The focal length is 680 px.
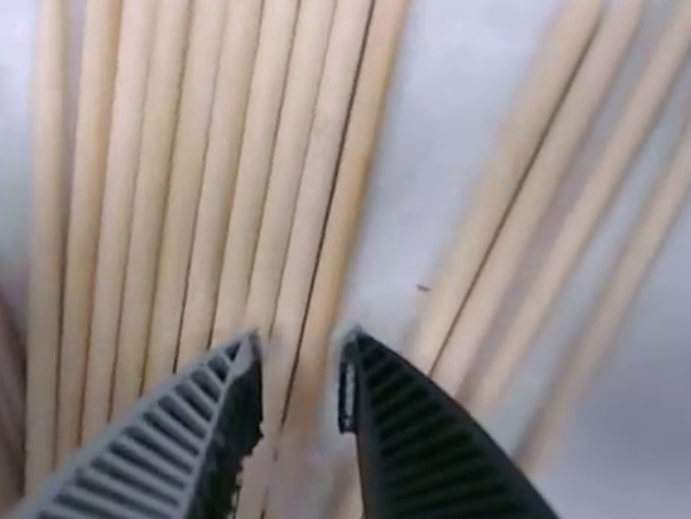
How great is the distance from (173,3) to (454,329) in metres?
0.078

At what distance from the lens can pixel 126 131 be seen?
118 mm

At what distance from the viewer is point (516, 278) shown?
0.130 metres

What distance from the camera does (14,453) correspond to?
13.9cm

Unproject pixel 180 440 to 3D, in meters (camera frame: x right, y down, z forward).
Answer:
(-0.025, 0.027, 0.103)

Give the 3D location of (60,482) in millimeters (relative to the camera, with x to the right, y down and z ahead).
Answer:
(-39, 31, 93)

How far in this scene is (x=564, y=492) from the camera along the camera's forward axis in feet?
0.490

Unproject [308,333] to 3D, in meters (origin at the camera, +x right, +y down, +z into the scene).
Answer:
(-0.007, 0.014, 0.133)

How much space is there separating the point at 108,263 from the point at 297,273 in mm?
36

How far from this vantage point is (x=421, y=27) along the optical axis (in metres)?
0.113

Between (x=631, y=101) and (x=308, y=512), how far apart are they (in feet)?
0.342

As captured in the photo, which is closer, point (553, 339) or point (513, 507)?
point (513, 507)

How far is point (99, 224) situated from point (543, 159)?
0.267ft

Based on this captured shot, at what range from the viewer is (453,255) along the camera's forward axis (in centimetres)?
12.8

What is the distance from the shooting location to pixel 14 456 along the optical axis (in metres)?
0.139

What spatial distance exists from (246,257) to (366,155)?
30mm

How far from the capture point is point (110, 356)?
13.6 centimetres

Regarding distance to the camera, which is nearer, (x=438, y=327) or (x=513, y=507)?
(x=513, y=507)

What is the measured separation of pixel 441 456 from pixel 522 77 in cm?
6.3

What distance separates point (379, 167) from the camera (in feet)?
0.403
